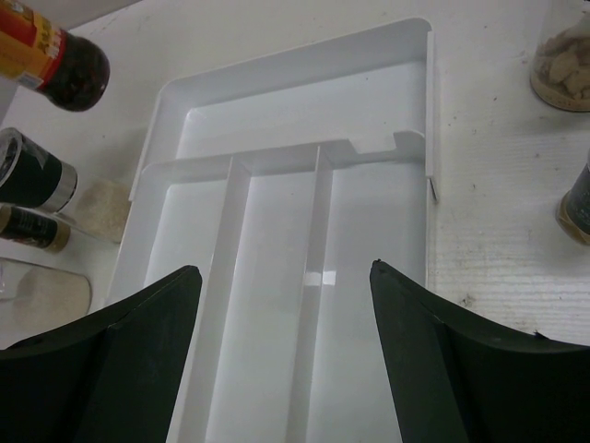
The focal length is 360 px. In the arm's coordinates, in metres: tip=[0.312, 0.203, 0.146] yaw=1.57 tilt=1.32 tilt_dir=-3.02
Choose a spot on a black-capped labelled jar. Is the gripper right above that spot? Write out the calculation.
Black-capped labelled jar: at (40, 182)
Spot straight below the gripper: (366, 318)
Offset right in the picture ~ -0.229 m
Offset up in the picture ~ 0.111 m
Picture right, in the arm's axes = (cos(yaw), sin(yaw)) = (cos(1.57), sin(1.57)) = (0.001, 1.000)
Picture up, in the arm's axes = (-sin(yaw), cos(yaw)) = (-1.000, 0.001)
Move = offset right * picture right + offset up * picture up = -0.229 * (0.001, 1.000) + 0.111 * (-1.000, 0.001) = (-0.111, -0.229) m
Goal = tip + move = (0.312, 0.203) + (-0.111, -0.229) = (0.201, -0.026) m
Distance to move = sqrt((-0.111)**2 + (-0.229)**2) = 0.254 m
Lined up (within 0.02 m)? 0.254 >= 0.02, so no
